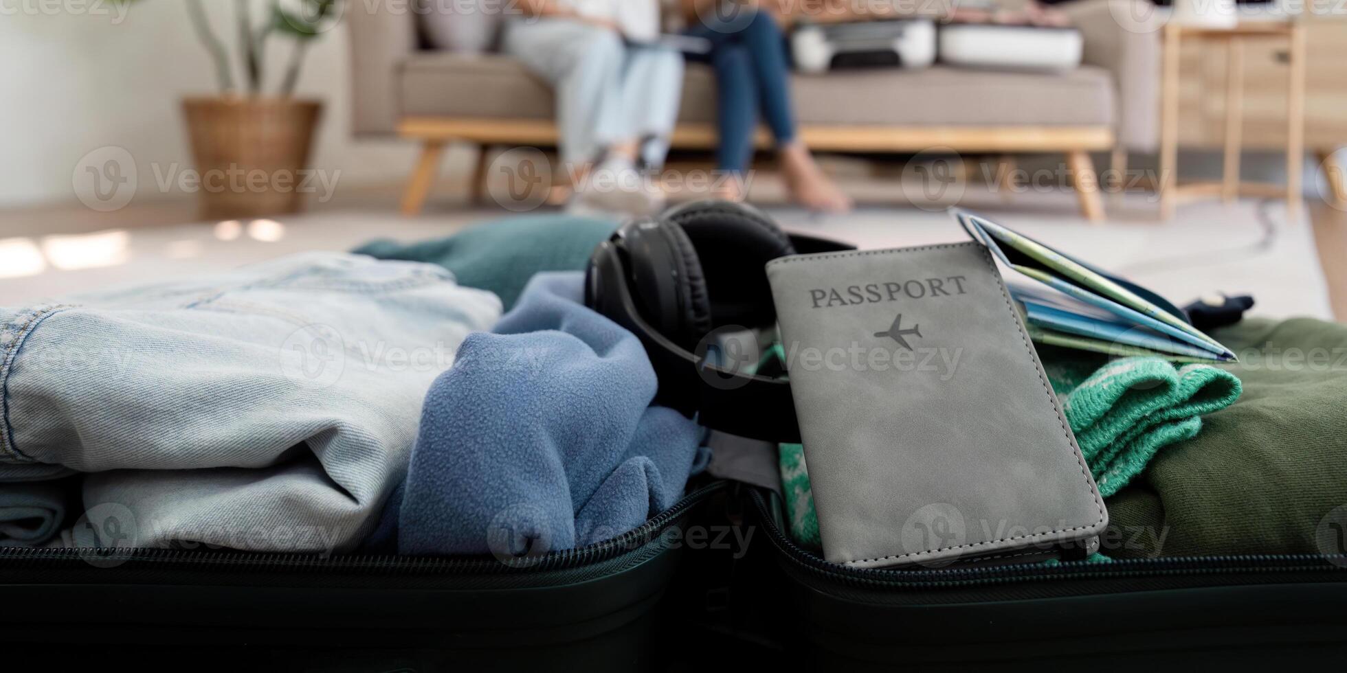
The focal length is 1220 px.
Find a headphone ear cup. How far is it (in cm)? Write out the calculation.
Pixel: (733, 257)
Edges: (710, 201), (761, 326)
Apparent span = sqrt((761 - 710)^2 + (326 - 201)^2) = 135 px
True span: about 7.3 cm
Distance from the camera = focal length * true span / apparent span = 1220 * 7.3 / 135 = 66.0 cm
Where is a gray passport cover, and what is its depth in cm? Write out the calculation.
Pixel: (926, 409)
Edges: (823, 253), (1025, 555)
Apparent span = sqrt((1025 - 823)^2 + (555 - 253)^2) = 363 px
True span: about 15.4 cm
Distance from the camera = focal length * true span / apparent span = 1220 * 15.4 / 363 = 51.8 cm
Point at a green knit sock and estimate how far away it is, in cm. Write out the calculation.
Pixel: (1095, 417)
Edges: (788, 498), (1237, 385)
Apparent span = sqrt((1237 - 788)^2 + (498 - 385)^2) = 463 px
True span: about 20.2 cm
Distance from the camera = focal length * true span / apparent span = 1220 * 20.2 / 463 = 53.2 cm
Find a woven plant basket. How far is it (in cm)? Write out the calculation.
Pixel: (252, 154)
Edges: (192, 143), (307, 163)
Apparent span = sqrt((307 - 192)^2 + (163 - 143)^2) = 117 px
True span: about 22.5 cm
Distance from the camera = focal length * true span / apparent span = 1220 * 22.5 / 117 = 234.6 cm
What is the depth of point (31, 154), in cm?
238.4
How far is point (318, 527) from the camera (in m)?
0.486
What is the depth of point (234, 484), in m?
0.502
